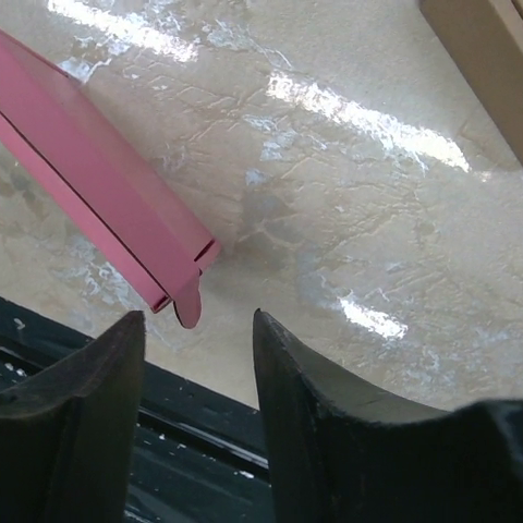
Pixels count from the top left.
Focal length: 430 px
**Exercise: find the lateral displacement from the fingertips to the brown box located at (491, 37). Answer in centimetres. Leave out the unit. Positive means right.**
10.9

**Please tell me the depth of the brown box as seen from the camera. Answer in centimetres. Leave out the unit.**
15.7

